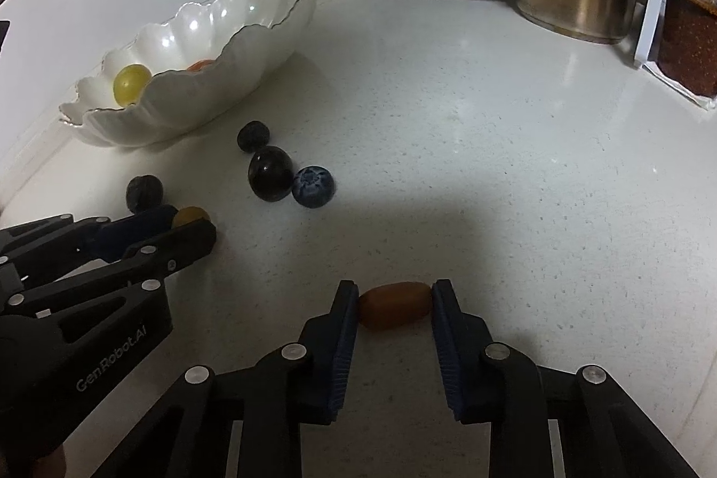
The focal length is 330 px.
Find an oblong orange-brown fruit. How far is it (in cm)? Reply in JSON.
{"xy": [395, 304], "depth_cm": 11.5}
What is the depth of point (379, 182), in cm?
17.6
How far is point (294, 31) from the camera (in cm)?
22.3
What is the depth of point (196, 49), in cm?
32.6
